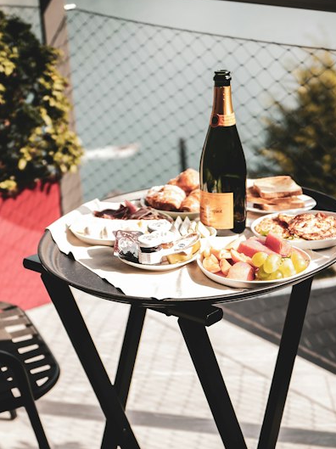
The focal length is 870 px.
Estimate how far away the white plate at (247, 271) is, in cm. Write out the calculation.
Edges: (198, 264), (310, 264)
Real span ~ 20.3 cm
Span in pixels = 310 - 198 = 112 px
Depth = focal length * real span / span in pixels = 870 * 20.3 / 112 = 157.7 cm
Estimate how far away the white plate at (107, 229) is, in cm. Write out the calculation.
Edges: (67, 221), (144, 230)
Real span ~ 16.2 cm
Span in pixels = sqrt((144 - 67)**2 + (230 - 221)**2) = 78 px
Depth = focal length * real span / span in pixels = 870 * 16.2 / 78 = 180.7 cm
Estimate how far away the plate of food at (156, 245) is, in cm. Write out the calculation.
Edges: (114, 238), (211, 238)
Real span ~ 18.5 cm
Span in pixels = 211 - 114 = 97 px
Depth = focal length * real span / span in pixels = 870 * 18.5 / 97 = 165.9 cm
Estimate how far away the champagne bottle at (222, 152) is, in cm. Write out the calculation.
Edges: (222, 70), (222, 235)
Real span ~ 34.3 cm
Span in pixels = 235 - 70 = 165 px
Depth = focal length * real span / span in pixels = 870 * 34.3 / 165 = 180.9 cm
